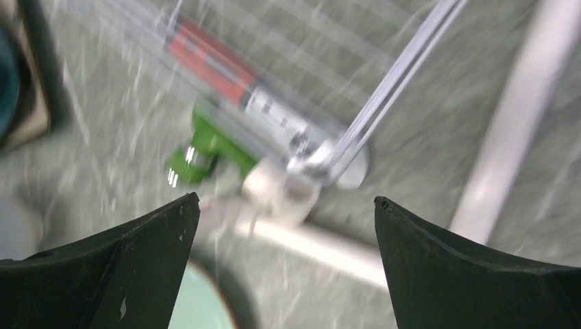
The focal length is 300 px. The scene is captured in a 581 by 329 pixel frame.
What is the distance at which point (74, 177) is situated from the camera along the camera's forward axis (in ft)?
1.18

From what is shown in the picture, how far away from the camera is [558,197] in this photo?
0.705ft

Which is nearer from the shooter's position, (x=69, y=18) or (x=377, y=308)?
(x=377, y=308)

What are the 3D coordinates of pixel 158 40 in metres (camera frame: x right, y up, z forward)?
(-0.143, 0.128, 0.307)

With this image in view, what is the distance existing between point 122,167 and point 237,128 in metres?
0.16

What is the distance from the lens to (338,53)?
25.3 cm

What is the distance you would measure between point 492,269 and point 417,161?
0.638 feet

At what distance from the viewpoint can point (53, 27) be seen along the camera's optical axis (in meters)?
0.35

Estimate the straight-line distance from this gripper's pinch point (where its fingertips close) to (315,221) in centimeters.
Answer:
12.9

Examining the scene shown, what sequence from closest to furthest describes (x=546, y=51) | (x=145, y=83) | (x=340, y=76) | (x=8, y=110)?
1. (x=546, y=51)
2. (x=340, y=76)
3. (x=145, y=83)
4. (x=8, y=110)

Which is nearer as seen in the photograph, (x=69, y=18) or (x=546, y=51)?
(x=546, y=51)

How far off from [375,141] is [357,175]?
33 mm

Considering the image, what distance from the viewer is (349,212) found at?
0.859 ft

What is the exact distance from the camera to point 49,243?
38.5cm

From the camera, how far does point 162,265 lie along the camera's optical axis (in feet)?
0.36

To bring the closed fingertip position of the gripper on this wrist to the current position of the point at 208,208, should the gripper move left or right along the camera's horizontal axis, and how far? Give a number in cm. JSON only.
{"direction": "left", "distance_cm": 6.5}

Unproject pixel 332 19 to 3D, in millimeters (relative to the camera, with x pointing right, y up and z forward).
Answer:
(31, 122, 251)

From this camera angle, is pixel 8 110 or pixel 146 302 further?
pixel 8 110

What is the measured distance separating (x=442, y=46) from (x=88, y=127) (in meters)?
0.38

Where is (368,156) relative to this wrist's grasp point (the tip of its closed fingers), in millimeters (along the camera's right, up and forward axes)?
(67, 24, 102)

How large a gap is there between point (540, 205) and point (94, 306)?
274 mm

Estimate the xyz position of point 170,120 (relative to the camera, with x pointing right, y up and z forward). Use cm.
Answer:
(-13.2, 4.5, 31.1)

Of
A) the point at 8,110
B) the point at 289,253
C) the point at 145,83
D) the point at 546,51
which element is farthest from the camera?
the point at 8,110

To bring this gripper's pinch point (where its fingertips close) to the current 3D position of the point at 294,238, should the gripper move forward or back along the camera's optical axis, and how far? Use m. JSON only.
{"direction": "forward", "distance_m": 0.102}

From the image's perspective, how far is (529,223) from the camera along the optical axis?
222 millimetres

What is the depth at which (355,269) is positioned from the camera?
23.8cm

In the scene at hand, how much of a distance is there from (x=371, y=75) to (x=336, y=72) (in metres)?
0.03
